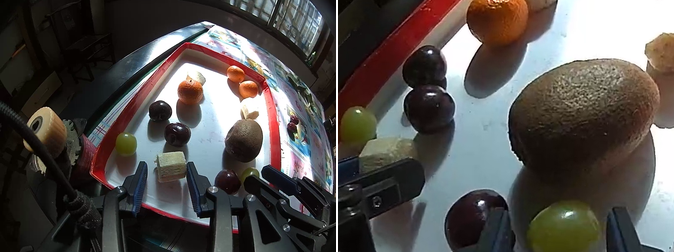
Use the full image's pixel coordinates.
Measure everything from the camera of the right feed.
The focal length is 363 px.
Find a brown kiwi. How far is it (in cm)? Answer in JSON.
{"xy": [584, 111], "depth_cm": 12.8}
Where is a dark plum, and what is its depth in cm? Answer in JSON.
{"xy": [472, 218], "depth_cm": 13.1}
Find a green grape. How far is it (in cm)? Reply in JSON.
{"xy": [563, 232], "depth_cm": 11.2}
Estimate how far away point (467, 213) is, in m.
0.132
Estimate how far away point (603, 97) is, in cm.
13.0
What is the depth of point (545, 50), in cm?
20.1
